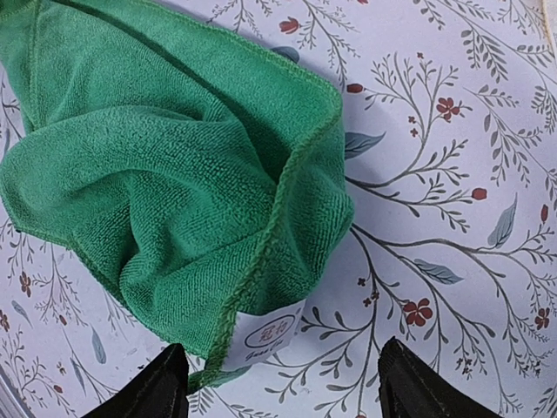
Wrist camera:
Question: With pixel x increasing to the right, is the green towel at pixel x=178, y=158's x-coordinate minus the image centre's x positive or negative?
Answer: negative

Question: Suppose the green towel at pixel x=178, y=158 gets flicked horizontally so it leaves the picture as soon as possible. Does it go left or right?
Answer: left

